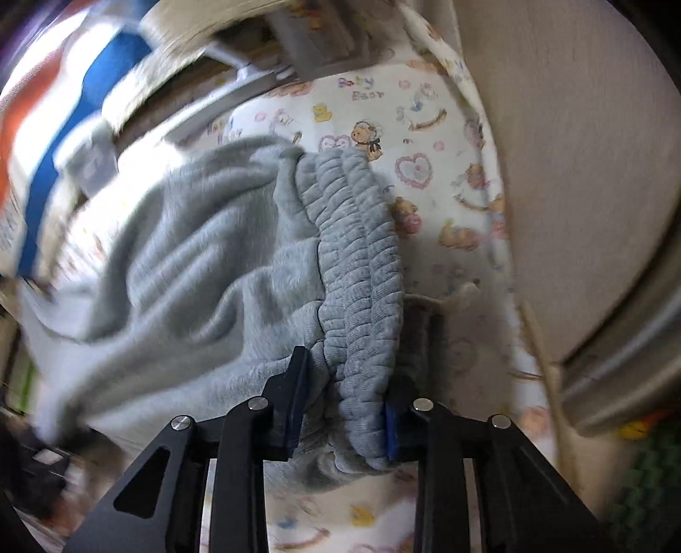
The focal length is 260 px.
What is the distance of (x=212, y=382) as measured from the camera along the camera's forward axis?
0.12 m

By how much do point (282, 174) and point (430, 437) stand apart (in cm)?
14.9

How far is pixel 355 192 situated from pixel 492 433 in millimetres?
115

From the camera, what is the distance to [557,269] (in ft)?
0.42

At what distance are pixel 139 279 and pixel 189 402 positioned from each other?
3.66 inches

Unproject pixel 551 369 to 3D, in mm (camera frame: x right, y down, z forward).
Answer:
(140, 55, 123)

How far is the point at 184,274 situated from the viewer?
0.14 m

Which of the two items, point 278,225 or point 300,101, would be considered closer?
point 278,225

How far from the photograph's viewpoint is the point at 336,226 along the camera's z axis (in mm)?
118

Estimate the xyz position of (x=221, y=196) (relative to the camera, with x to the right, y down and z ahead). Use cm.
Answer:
(-7.5, -5.7, 14.7)

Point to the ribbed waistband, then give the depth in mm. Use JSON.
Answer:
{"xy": [361, 264], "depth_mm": 104}

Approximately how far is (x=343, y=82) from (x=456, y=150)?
0.11 meters

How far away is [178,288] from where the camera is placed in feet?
0.44

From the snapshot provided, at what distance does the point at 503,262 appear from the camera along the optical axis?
0.18 meters

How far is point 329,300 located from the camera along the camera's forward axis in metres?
0.11

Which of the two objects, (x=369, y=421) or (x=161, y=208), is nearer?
(x=369, y=421)

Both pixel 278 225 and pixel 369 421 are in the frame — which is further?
pixel 278 225

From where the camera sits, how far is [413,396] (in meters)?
0.08
